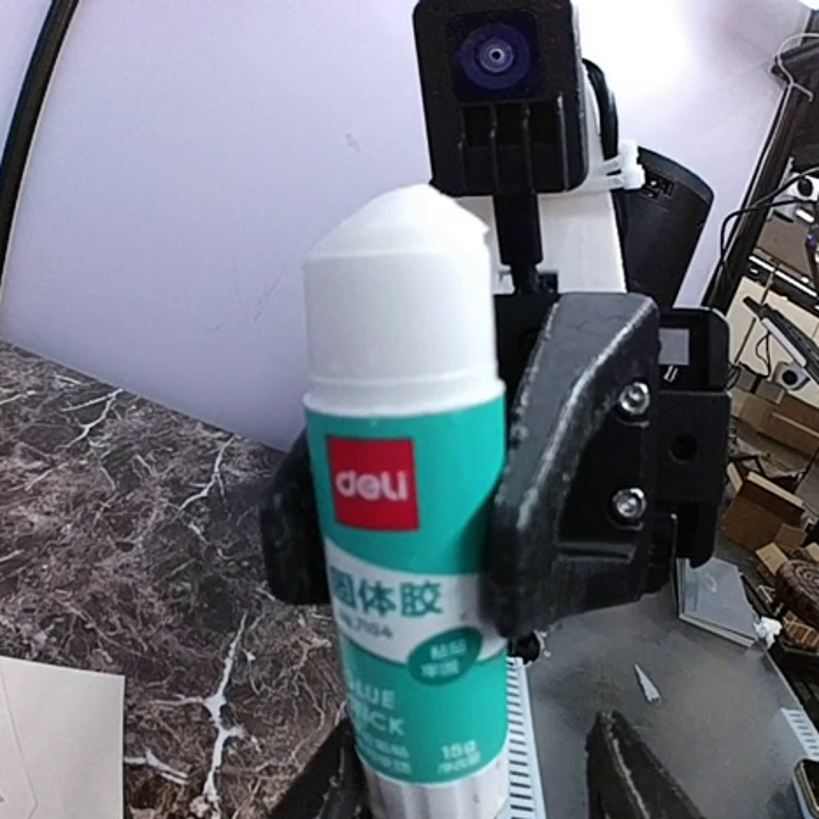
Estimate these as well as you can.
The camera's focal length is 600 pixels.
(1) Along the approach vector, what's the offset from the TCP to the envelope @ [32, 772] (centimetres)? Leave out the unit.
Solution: 7.2
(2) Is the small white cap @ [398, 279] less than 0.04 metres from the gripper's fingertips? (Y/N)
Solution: N
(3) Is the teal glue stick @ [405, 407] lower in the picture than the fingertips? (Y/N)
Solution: N
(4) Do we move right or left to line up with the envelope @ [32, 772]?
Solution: left
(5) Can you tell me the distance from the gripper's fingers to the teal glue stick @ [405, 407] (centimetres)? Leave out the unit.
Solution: 6.6
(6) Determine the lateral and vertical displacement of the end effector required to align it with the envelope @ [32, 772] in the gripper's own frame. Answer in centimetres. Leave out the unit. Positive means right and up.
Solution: -24.6, -18.7
